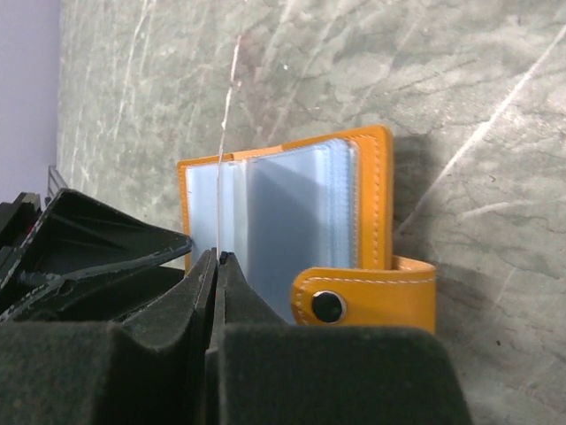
1. In this image, how far are the gripper's fingertips from the card holder at [374, 195]?
6.2 cm
